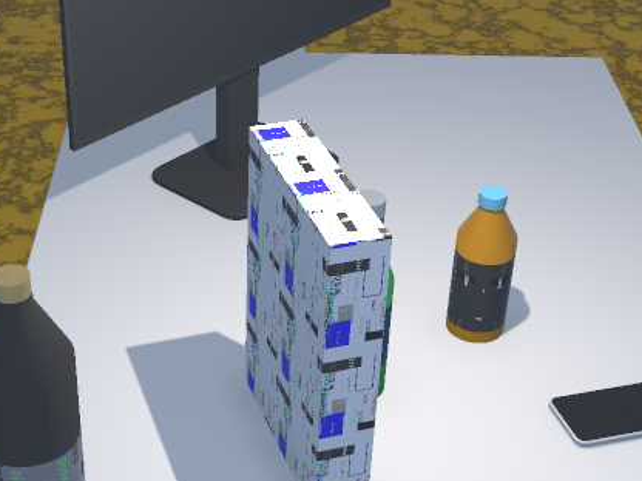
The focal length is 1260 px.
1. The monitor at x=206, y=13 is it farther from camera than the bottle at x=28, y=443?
Yes.
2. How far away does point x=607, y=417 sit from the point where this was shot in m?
Approx. 1.31 m.
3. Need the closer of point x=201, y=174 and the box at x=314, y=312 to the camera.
The box at x=314, y=312.
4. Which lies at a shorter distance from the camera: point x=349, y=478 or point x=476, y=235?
Point x=349, y=478.
